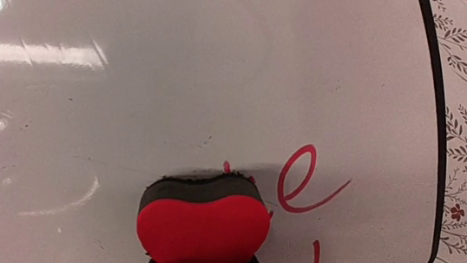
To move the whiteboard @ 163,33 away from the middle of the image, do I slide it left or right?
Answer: left
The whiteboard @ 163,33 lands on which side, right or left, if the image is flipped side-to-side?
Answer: right
